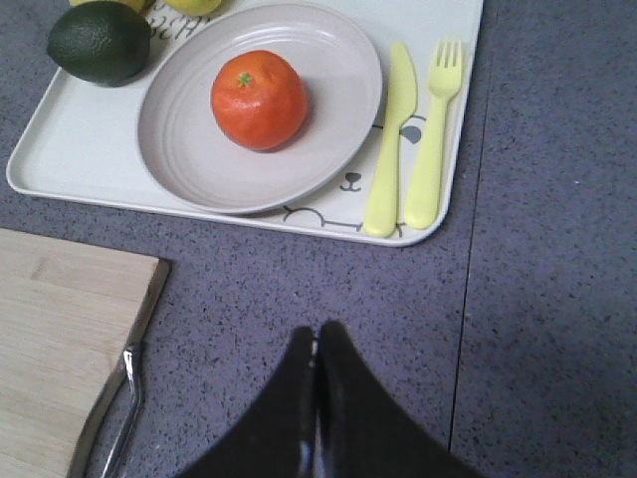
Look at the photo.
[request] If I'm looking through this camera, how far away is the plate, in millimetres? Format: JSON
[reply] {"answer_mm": 387}
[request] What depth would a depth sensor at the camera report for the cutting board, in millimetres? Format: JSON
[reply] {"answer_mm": 344}
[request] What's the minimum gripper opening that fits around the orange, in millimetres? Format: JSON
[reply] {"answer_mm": 67}
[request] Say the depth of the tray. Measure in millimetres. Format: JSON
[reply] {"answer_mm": 441}
